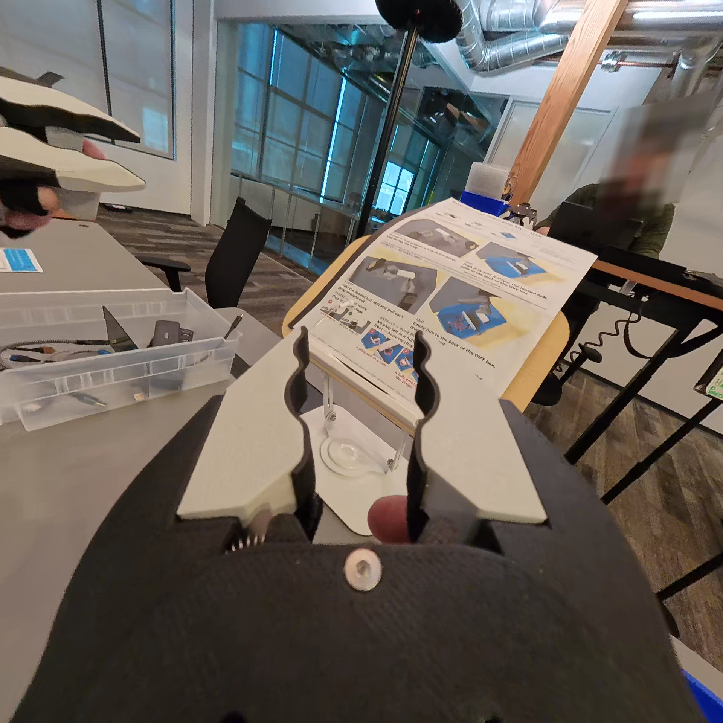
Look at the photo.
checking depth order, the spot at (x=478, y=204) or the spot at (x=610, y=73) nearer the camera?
The spot at (x=478, y=204).
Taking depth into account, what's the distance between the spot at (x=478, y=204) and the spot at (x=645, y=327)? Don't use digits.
Three hundred eleven centimetres.
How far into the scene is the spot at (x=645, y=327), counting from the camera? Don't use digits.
Three hundred twenty-five centimetres.
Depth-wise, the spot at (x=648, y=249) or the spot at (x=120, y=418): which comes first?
The spot at (x=120, y=418).
